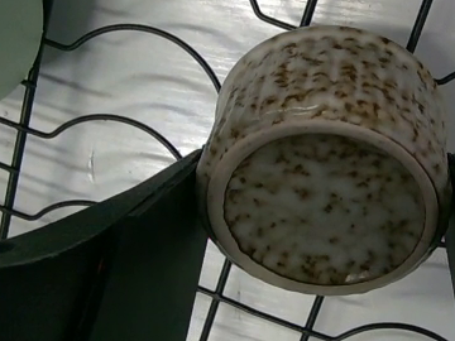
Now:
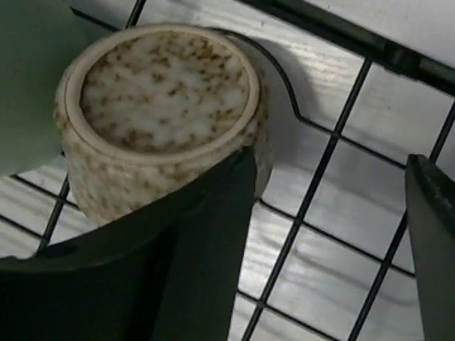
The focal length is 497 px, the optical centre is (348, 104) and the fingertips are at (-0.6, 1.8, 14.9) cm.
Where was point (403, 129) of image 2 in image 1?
[376, 18]
